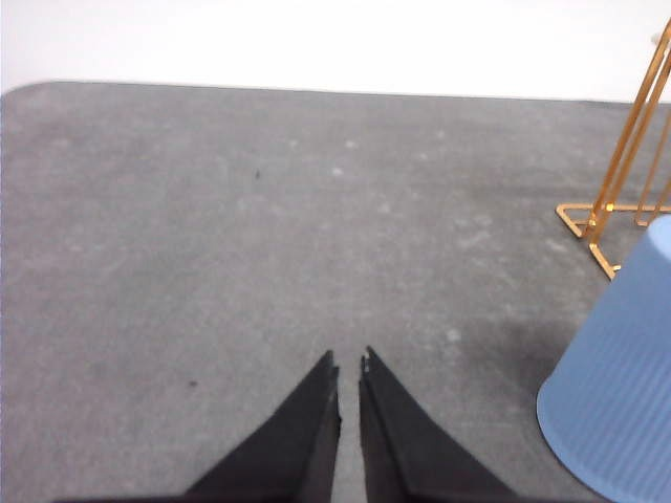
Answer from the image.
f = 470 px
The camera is 204 millimeters above the tabletop.
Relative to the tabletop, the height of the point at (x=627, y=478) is 15 millimeters.
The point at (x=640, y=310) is 87 millimeters above the tabletop.
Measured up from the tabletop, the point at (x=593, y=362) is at 53 millimeters.
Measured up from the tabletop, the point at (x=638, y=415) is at 47 millimeters.
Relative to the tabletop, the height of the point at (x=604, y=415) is 37 millimeters.
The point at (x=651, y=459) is 31 millimeters above the tabletop.
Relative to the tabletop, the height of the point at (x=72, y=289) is 0 millimeters.
